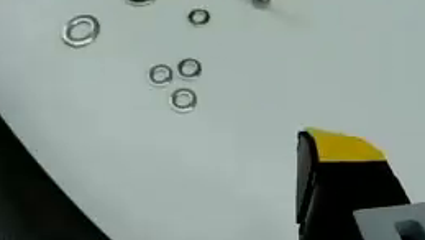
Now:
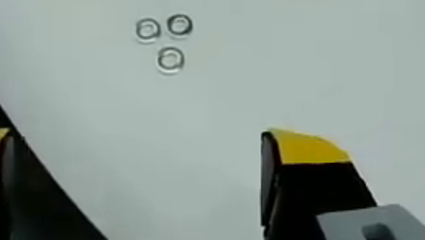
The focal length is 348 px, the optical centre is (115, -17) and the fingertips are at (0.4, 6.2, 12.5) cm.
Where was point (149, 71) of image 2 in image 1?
[164, 113]
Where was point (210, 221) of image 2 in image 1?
out of view
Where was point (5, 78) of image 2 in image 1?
[30, 126]
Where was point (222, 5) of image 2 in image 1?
[228, 48]
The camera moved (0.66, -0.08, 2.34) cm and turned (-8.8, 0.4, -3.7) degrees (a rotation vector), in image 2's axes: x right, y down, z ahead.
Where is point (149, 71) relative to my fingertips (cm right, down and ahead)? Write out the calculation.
Same point in image 1: (164, 113)
Lens distortion: too large to triangulate
Estimated depth ~ 22.3 cm
Right of the camera ~ 2.2 cm
Down from the camera ~ 5.8 cm
Offset = (right, down, depth) - fingertips = (2.2, 5.8, 22.3) - (0.4, 6.2, 12.5) = (1.8, -0.4, 9.8) cm
Is that point where the fingertips would close? no
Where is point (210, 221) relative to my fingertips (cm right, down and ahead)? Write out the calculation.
Same point in image 1: out of view, so can't triangulate
Estimated depth ~ 15.3 cm
Right of the camera ~ 5.2 cm
Down from the camera ~ 13.0 cm
Offset = (right, down, depth) - fingertips = (5.2, 13.0, 15.3) - (0.4, 6.2, 12.5) = (4.8, 6.8, 2.8) cm
Is that point where the fingertips would close? no
